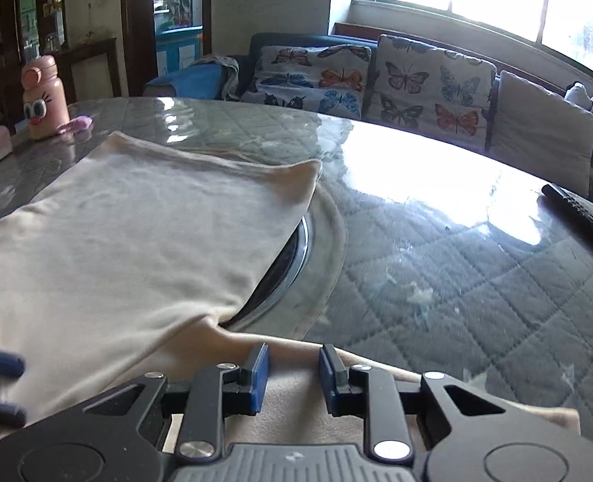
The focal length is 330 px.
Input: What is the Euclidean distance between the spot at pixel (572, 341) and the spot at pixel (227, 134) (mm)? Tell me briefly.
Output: Somewhere around 437mm.
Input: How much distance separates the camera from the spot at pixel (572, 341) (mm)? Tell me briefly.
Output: The depth is 185mm.
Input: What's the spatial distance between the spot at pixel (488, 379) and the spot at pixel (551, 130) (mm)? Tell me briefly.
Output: roughly 1636mm
